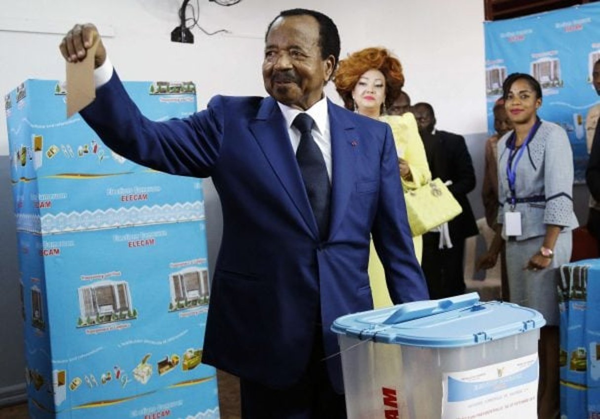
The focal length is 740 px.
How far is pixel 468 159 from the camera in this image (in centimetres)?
507

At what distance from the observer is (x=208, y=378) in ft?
11.9

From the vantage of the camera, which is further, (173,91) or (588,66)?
(588,66)

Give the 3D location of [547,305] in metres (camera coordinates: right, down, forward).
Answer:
(1.16, 0.45, 3.43)

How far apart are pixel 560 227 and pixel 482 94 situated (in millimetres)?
2923

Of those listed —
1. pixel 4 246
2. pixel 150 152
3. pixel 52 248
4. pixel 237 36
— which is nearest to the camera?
pixel 150 152

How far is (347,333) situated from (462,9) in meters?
5.09

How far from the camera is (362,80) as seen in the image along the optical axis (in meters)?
3.00

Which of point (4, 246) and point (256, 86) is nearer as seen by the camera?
point (4, 246)

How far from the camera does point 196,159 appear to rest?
1641mm

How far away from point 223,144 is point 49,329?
1.92 metres

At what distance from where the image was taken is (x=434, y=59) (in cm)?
605

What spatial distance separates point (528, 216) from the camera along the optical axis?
3.48m

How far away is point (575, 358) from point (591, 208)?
52.8 inches

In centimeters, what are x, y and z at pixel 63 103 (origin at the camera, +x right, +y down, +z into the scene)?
(-104, -47, 324)

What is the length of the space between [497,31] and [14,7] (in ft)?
10.6

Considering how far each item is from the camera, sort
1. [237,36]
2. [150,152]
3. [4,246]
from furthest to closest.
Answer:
1. [237,36]
2. [4,246]
3. [150,152]

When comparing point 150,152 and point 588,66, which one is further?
point 588,66

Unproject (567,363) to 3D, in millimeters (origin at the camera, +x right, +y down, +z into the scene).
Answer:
(1191, 688, 3277)

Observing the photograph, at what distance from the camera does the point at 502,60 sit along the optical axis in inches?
208

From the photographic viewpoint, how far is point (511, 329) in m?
1.28

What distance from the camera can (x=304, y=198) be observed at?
1620 mm

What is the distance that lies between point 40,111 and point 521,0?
4.18 metres
